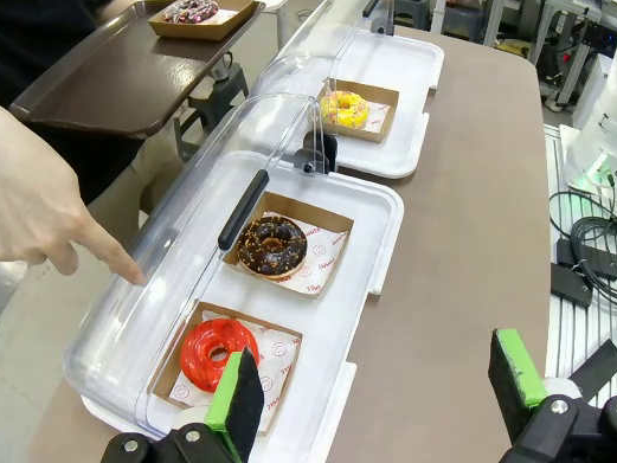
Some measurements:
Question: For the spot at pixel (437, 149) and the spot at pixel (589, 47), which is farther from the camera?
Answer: spot at pixel (589, 47)

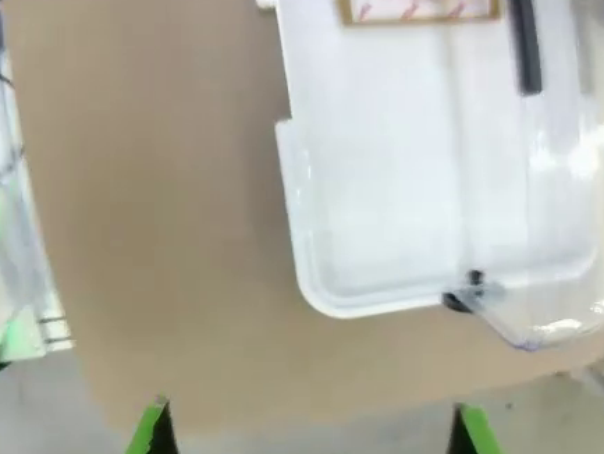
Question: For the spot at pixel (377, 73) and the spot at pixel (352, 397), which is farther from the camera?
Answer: spot at pixel (352, 397)

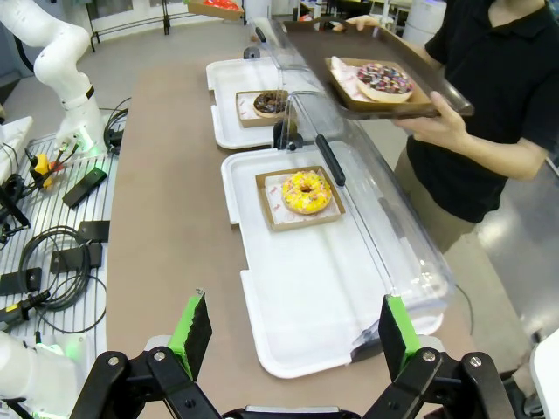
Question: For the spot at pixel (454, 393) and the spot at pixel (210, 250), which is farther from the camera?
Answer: spot at pixel (210, 250)

